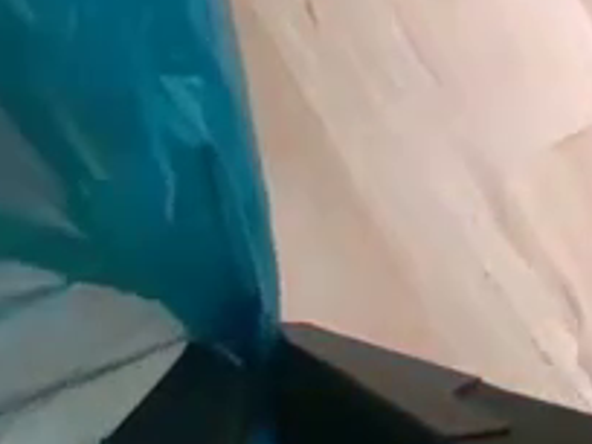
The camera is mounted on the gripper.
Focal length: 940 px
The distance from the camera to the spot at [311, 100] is thirty-one centimetres.
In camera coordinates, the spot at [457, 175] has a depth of thirty-two centimetres.
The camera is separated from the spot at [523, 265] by thirty-three centimetres.
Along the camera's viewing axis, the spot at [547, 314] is thirty-three centimetres out.
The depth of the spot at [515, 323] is thirty-three centimetres.
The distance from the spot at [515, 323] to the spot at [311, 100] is ten centimetres.
